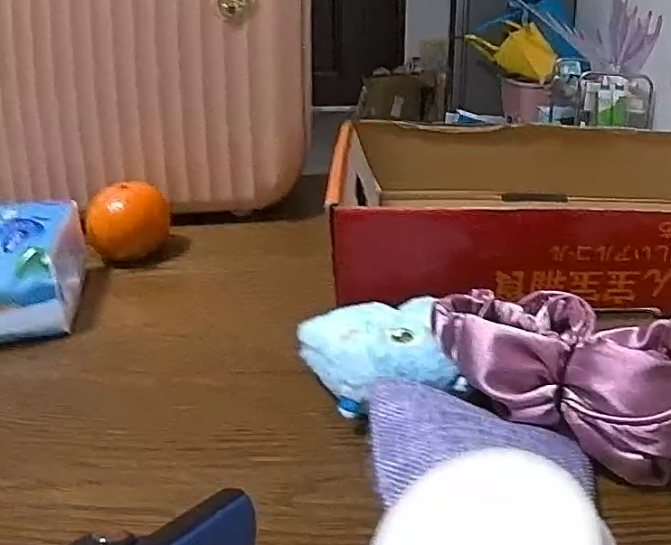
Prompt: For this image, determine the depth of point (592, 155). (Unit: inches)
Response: 21.5 in

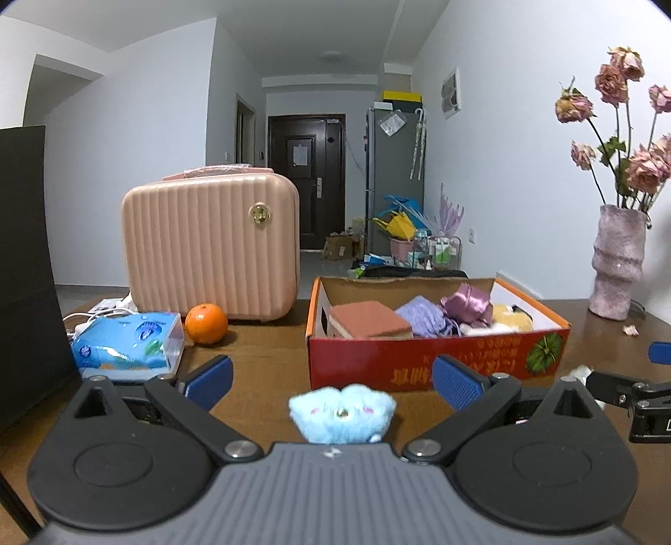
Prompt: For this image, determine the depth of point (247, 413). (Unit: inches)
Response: 11.3 in

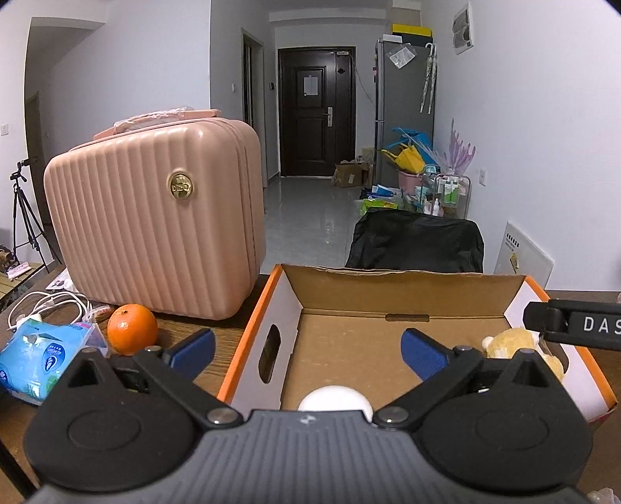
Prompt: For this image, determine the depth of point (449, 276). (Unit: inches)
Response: 12.4 in

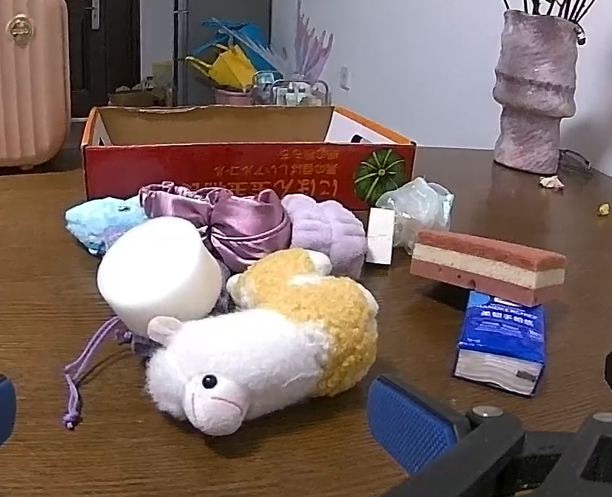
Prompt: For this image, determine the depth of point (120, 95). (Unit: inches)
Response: 162.7 in

